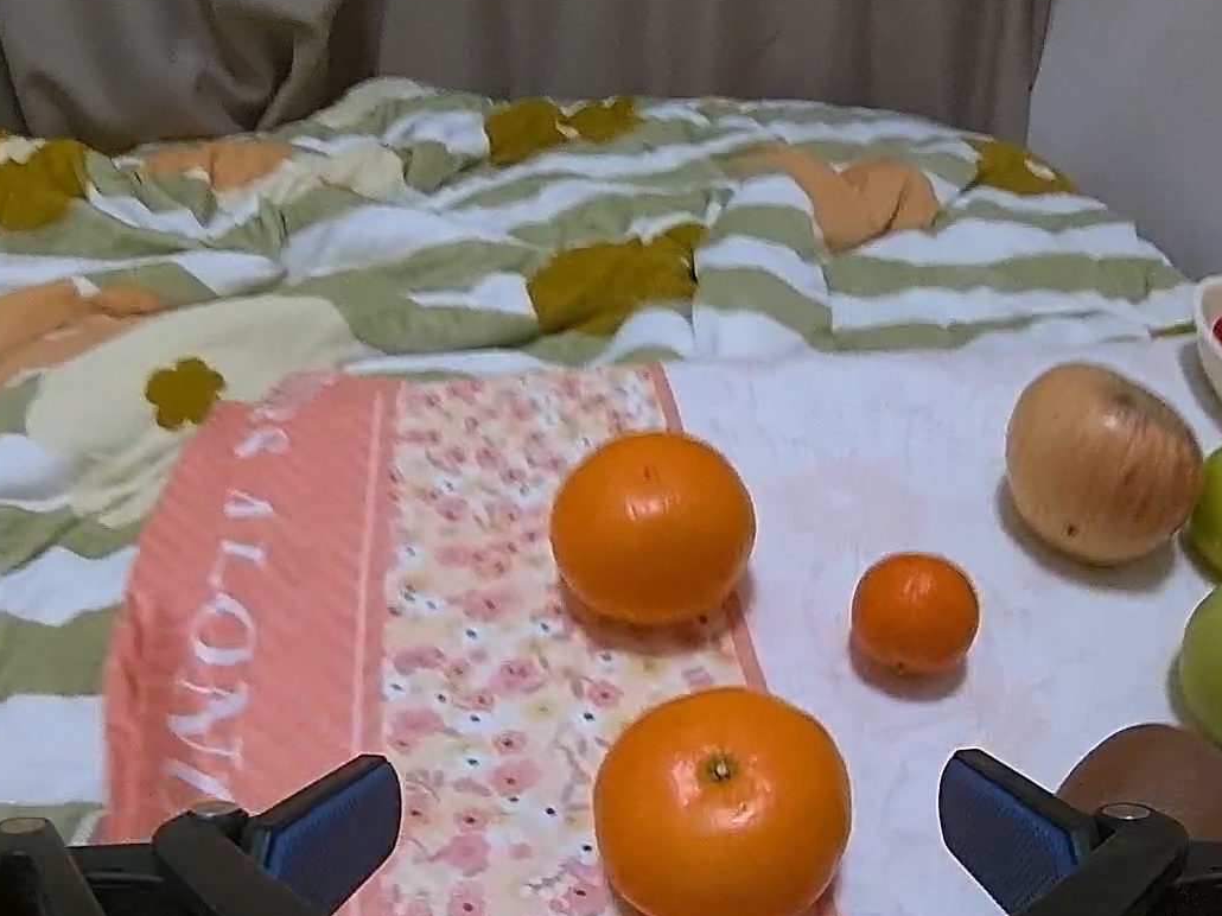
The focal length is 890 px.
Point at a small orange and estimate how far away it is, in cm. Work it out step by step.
Pixel: (911, 611)
Endpoints: (915, 553), (915, 675)
Apparent size = 675 - 553 = 122 px
Physical size ≈ 3.4 cm
Distance = focal length × physical size / apparent size = 890 × 3.4 / 122 = 24.8 cm
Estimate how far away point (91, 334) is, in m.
0.64
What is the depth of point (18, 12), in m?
0.82
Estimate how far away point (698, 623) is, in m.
0.27
